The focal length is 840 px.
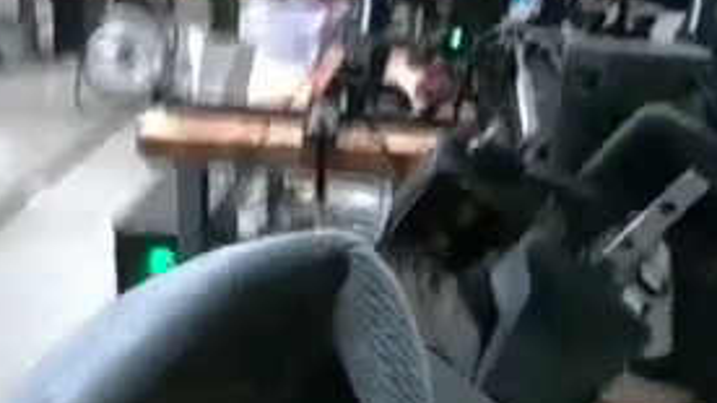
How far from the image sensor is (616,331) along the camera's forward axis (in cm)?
30.7

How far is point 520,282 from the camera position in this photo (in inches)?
12.24

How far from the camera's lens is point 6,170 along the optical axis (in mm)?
3958

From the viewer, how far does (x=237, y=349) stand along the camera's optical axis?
0.092 metres

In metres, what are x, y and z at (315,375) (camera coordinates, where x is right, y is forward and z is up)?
(-0.005, 0.093, -0.020)

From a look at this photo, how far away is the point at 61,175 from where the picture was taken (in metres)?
3.934

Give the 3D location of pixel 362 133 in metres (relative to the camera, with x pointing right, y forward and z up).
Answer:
(0.005, 1.649, 0.129)

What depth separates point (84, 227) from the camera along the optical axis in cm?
335.6

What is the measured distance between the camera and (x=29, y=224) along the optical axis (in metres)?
3.316

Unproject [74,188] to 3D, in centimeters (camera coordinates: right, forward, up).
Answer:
(-128.9, 375.0, 5.7)

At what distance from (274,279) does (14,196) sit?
384.0cm

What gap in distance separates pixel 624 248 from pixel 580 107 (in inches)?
3.71

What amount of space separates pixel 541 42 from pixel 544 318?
33.7 centimetres

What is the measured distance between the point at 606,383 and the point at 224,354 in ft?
0.801

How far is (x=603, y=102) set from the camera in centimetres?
37.9

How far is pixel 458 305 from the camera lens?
0.352 metres
